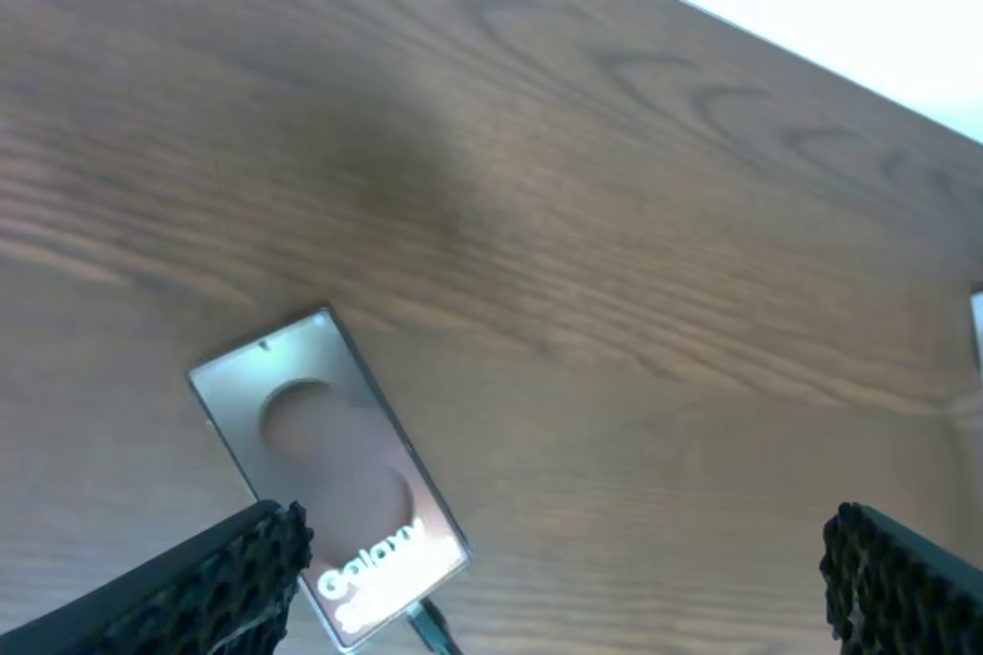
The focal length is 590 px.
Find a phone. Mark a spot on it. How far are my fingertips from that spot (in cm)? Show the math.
Where the fingertips would meet: at (561, 536), depth ≈ 9.5 cm
Phone: at (293, 401), depth ≈ 30.9 cm
Forward = object depth − fingertip depth = 30.9 − 9.5 = 21.4 cm
Right of the fingertips ≈ -14.2 cm
Down from the fingertips ≈ 0.5 cm
Total distance = √(forward² + right² + down²) = √(21.4² + (-14.2)² + 0.5²) = 25.7 cm
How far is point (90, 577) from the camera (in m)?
0.26
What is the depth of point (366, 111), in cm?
37.3
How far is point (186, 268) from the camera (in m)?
0.31
